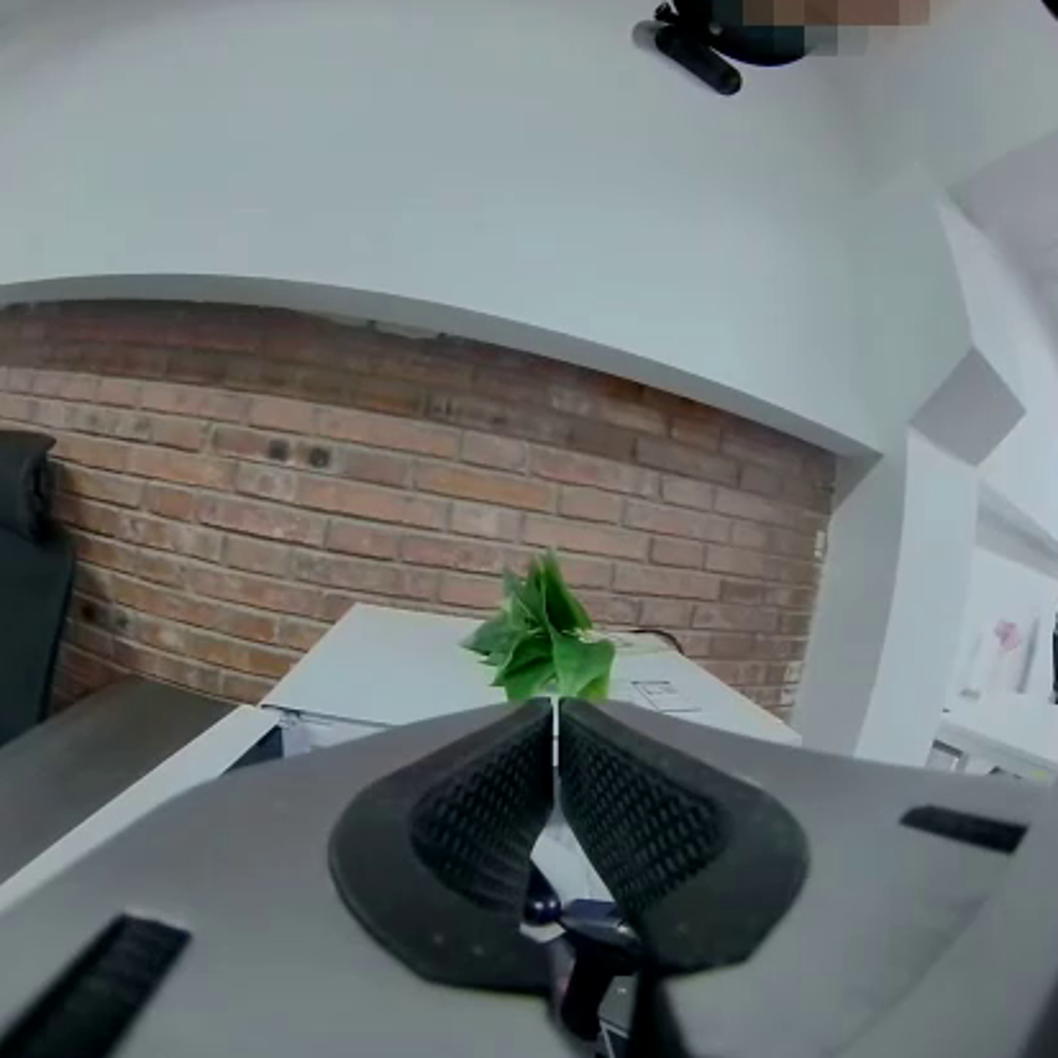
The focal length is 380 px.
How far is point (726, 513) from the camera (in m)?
0.723
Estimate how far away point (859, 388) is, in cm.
64.7
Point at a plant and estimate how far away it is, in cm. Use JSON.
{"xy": [536, 644], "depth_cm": 32.8}
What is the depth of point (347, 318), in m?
0.539
